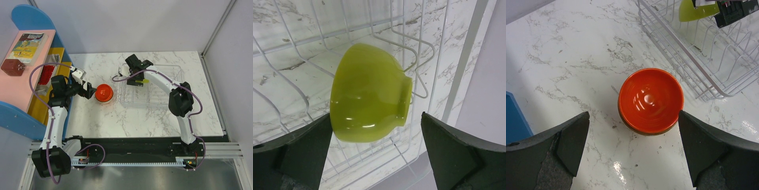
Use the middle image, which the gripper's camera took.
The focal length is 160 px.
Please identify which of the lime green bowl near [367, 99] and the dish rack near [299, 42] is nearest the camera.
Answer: Should be the lime green bowl.
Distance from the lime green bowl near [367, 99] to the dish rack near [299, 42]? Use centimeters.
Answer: Best guess: 12.0 centimeters.
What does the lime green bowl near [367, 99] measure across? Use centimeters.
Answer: Just about 7.0 centimeters.
